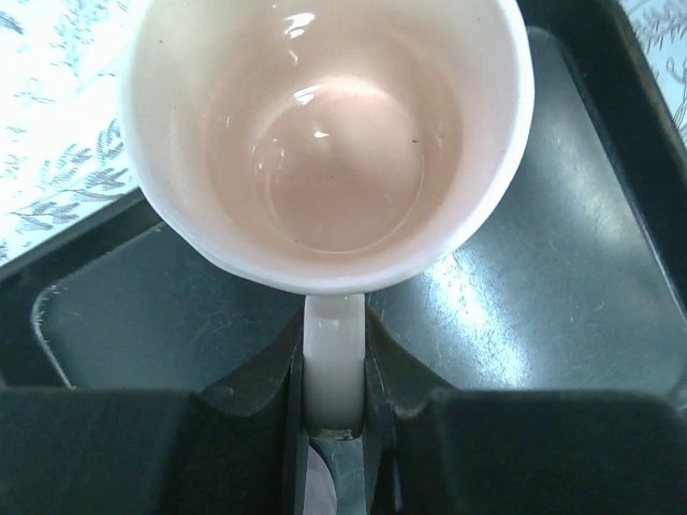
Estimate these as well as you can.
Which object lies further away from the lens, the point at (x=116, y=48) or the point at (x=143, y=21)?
the point at (x=116, y=48)
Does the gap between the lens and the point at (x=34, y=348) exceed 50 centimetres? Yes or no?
no
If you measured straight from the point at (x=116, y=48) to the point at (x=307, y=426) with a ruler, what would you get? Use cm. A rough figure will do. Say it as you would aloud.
twenty-one centimetres
